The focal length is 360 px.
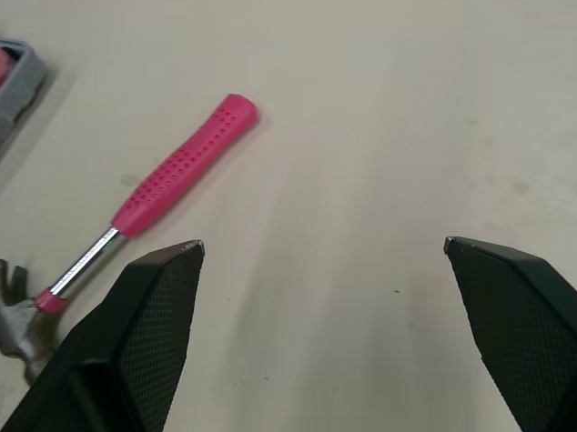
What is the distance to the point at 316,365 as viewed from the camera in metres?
0.143

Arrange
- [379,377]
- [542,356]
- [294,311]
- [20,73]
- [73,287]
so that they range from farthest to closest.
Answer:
1. [20,73]
2. [73,287]
3. [294,311]
4. [379,377]
5. [542,356]

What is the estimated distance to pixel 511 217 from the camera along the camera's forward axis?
159 mm

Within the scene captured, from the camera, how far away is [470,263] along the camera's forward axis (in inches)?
3.49

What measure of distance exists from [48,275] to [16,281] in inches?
0.63

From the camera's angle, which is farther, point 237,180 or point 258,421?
point 237,180

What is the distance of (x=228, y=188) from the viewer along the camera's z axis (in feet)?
0.628

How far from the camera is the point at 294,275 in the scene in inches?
6.42

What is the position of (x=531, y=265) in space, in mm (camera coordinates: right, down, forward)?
(49, 10, 71)

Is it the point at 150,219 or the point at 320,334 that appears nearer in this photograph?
the point at 320,334

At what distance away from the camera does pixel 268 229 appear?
0.578ft

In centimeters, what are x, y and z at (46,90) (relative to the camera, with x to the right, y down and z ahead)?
(-17.1, -8.9, 25.3)

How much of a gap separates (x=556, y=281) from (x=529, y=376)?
0.73 inches

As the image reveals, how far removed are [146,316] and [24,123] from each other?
9.84 inches

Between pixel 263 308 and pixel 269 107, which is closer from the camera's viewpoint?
pixel 263 308

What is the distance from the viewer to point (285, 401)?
0.139 meters

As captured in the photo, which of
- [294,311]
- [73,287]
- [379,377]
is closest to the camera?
[379,377]

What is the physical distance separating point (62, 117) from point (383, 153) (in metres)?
0.210

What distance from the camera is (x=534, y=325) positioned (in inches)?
2.55

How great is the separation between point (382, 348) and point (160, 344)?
3.82 inches

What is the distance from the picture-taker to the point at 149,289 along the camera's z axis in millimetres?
67

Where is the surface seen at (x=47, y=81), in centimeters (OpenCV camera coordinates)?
(-17.3, -9.7, 25.7)

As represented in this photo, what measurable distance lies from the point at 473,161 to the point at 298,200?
0.288ft
